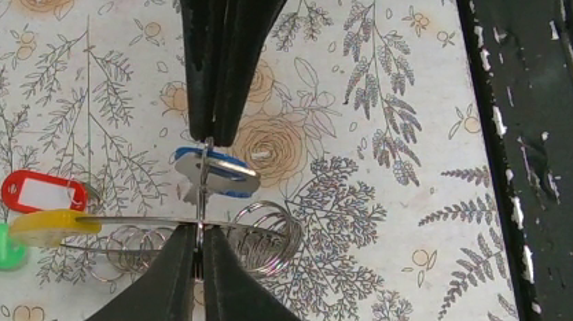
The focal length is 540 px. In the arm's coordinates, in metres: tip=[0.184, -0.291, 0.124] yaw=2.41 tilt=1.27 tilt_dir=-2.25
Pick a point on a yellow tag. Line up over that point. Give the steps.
Yellow tag: at (48, 227)
Going straight down, the gripper lands at: (232, 297)
Offset right in the image ≈ -0.042 m
Offset up in the image ≈ 0.004 m
Image right, in the arm's axes = (cos(yaw), sin(yaw)) = (cos(2.41), sin(2.41)) = (-0.744, 0.668)
Image up, in the arm's axes = (-sin(yaw), cos(yaw)) = (-0.668, -0.744)
Move = offset right × image right + offset up × image up = -0.042 × (-0.744, 0.668) + 0.004 × (-0.668, -0.744) = (0.029, -0.031) m
New position = tip + move = (0.184, -0.291) + (0.029, -0.031) = (0.213, -0.322) m
Distance to move = √(0.029² + (-0.031)²) = 0.042 m
Lined up to begin with (within 0.02 m)? 0.042 ≥ 0.02, so no
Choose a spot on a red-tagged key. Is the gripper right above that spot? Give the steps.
Red-tagged key: at (28, 189)
Going straight down, the gripper lands at: (232, 297)
Offset right in the image ≈ -0.105 m
Offset up in the image ≈ 0.055 m
Image right, in the arm's axes = (cos(yaw), sin(yaw)) = (cos(2.41), sin(2.41)) = (-0.744, 0.668)
Image up, in the arm's axes = (-sin(yaw), cos(yaw)) = (-0.668, -0.744)
Move = offset right × image right + offset up × image up = -0.105 × (-0.744, 0.668) + 0.055 × (-0.668, -0.744) = (0.041, -0.111) m
New position = tip + move = (0.184, -0.291) + (0.041, -0.111) = (0.225, -0.402) m
Distance to move = √(0.041² + (-0.111)²) = 0.118 m
Lined up (within 0.02 m)? 0.118 ≥ 0.02, so no
